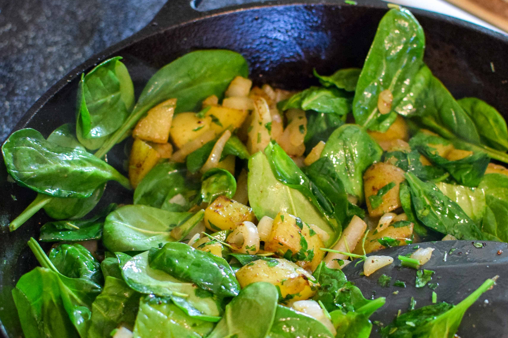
Question: Find the distance between the spatula head and the camera.
1. 45 centimetres
2. 31 centimetres
Answer: 1.

Question: How far back from the lens is the spinach leaf near x=184, y=86?
1. 11 centimetres
2. 19 centimetres
3. 52 centimetres
4. 31 centimetres
Answer: 3.

Question: I'd like the real length of the spinach leaf near x=184, y=86, please.
1. 43 centimetres
2. 16 centimetres
3. 26 centimetres
4. 10 centimetres
Answer: 4.

